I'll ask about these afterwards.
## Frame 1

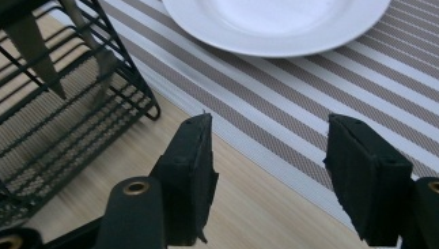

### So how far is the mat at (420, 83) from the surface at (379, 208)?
21.1 centimetres

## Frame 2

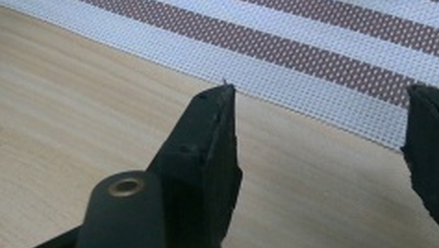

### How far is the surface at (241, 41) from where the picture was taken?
15.1 centimetres

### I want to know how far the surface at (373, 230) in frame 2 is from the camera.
11.3 centimetres

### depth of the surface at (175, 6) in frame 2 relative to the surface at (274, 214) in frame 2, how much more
4.4 centimetres

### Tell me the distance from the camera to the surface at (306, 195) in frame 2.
12.2 centimetres

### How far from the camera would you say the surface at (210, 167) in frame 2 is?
7.2 centimetres

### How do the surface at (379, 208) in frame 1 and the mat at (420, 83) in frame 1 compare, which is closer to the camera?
The surface at (379, 208) in frame 1

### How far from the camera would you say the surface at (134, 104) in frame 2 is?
15.3 centimetres

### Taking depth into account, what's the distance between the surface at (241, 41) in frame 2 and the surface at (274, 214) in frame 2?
6.5 centimetres

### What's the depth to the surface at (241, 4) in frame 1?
28.7 centimetres

